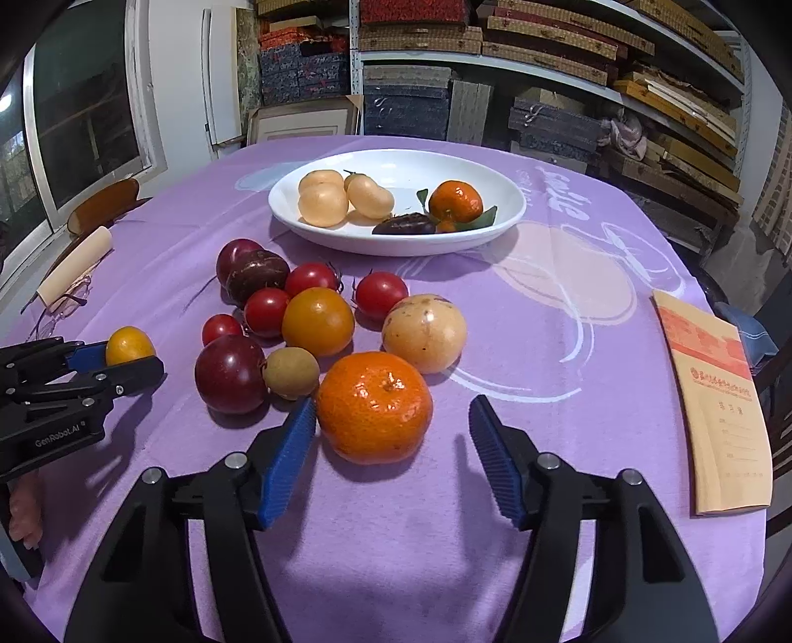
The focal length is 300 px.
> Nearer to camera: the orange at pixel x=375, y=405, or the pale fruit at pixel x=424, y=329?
the orange
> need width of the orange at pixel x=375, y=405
about 46 millimeters
